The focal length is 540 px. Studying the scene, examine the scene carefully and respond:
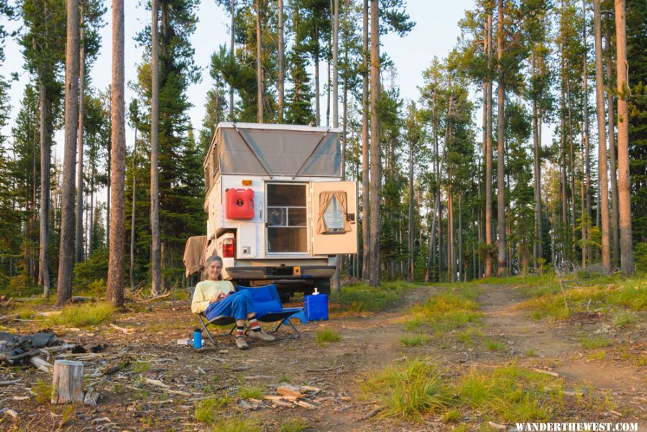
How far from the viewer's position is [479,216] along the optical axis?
3600 cm

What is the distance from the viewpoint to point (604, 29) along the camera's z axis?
59.9ft

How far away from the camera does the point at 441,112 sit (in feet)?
108

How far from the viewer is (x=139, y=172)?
22.7m

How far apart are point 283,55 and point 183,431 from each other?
17.2 m

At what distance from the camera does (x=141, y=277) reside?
24.4m

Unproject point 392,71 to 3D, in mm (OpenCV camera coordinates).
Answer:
(4842, -10191, 38031)

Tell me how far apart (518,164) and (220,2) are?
1809cm

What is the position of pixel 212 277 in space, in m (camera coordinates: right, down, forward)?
(-1.48, 0.83, 7.20)

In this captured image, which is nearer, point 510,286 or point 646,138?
point 510,286

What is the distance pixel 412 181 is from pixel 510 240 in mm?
10654

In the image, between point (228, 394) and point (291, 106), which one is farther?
point (291, 106)

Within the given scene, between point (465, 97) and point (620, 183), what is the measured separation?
65.1 ft

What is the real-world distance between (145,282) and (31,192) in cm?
1651

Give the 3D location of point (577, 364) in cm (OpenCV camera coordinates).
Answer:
(244, 142, 517)

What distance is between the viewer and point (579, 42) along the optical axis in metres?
23.8

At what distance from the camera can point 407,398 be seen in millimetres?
3852

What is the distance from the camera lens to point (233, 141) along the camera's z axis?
9266mm

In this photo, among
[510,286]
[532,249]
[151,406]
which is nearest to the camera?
[151,406]

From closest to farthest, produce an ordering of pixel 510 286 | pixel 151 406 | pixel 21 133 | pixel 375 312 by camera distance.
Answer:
pixel 151 406 < pixel 375 312 < pixel 510 286 < pixel 21 133

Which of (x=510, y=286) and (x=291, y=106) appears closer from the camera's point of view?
(x=510, y=286)

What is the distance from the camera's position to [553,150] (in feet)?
98.8

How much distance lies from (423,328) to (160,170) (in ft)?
55.2
